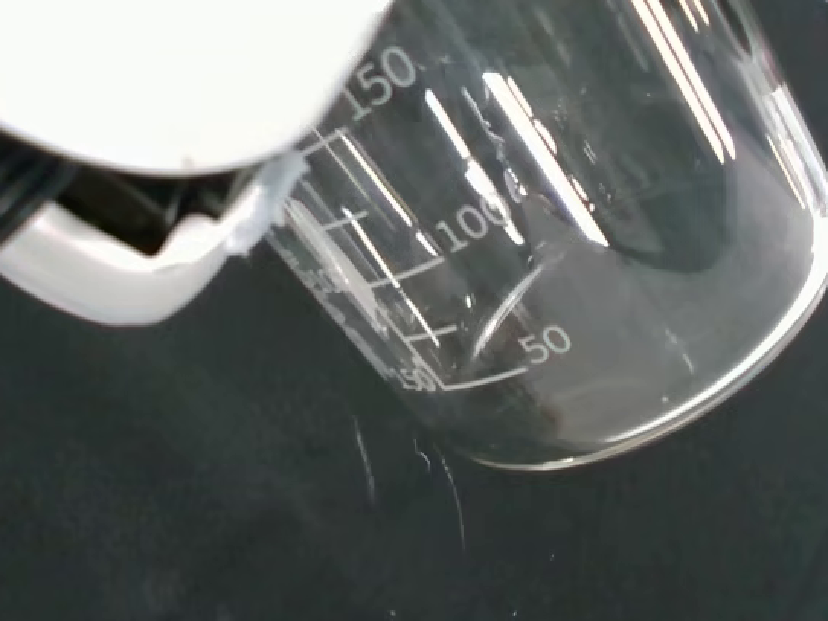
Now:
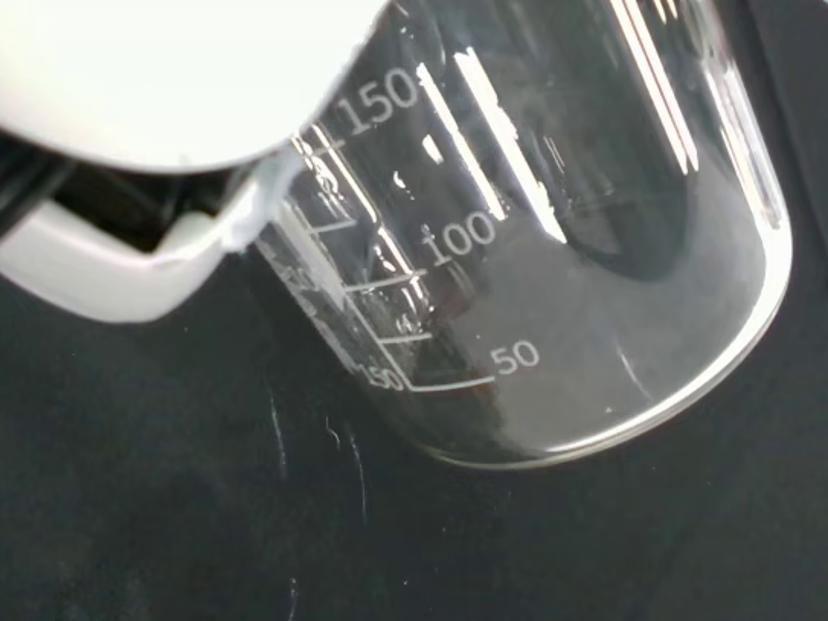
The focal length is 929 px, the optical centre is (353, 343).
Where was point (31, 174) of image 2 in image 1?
[34, 177]
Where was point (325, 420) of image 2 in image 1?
[412, 441]
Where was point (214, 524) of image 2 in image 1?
[303, 553]
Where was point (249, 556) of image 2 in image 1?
[342, 586]
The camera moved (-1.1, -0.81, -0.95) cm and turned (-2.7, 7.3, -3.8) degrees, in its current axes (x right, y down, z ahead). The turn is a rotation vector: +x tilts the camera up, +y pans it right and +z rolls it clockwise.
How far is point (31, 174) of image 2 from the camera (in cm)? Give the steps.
Match in image 1: (34, 177)
Lens distortion: small
Corrected for the turn = (34, 177) rotated by (2.7, -7.3, 3.8) degrees = (-95, 95)
Shift in x = -95 − 31 = -126 px
Pixels from centre = -95 − 353 = -448 px
Depth = (focal length × move right − pixels from centre × move ahead) / shift = (929 × (-1.1) − (-448) × (-0.95)) / (-126) = (-1021.9 − 425.6) / (-126) = -1447.5 / (-126) = 11.5 cm
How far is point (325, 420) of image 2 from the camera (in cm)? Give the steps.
Match in image 1: (412, 441)
Lens distortion: small
Corrected for the turn = (412, 441) rotated by (2.7, -7.3, 3.8) degrees = (288, 397)
Shift in x = 288 − 325 = -37 px
Pixels from centre = 288 − 353 = -65 px
Depth = (focal length × move right − pixels from centre × move ahead) / shift = (929 × (-1.1) − (-65) × (-0.95)) / (-37) = (-1021.9 − 61.75) / (-37) = -1083.65 / (-37) = 29.3 cm
